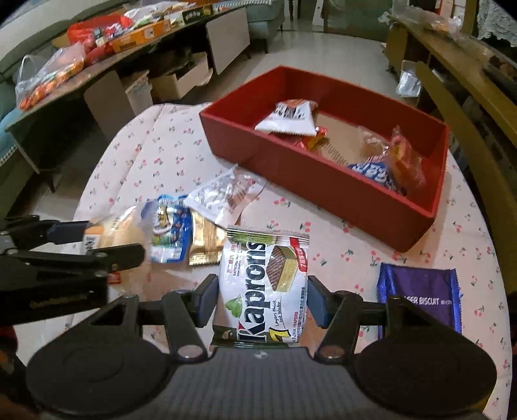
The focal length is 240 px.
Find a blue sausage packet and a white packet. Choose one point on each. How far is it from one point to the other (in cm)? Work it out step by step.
Blue sausage packet: pixel (173, 220), depth ≈ 25.2 cm
White packet: pixel (219, 200), depth ≈ 25.7 cm
Gap in the image plane ≈ 5.6 cm
Depth gap = 25.7 − 25.2 = 0.5 cm
Straight-line distance = √(gap in the image plane² + depth gap²) = √(5.6² + 0.5²) = 5.6 cm
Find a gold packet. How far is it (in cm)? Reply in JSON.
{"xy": [209, 236], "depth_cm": 24.2}
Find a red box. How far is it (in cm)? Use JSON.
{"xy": [392, 217], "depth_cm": 19.9}
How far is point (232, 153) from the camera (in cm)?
29.3
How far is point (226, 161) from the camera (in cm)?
31.7
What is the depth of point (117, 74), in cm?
41.0
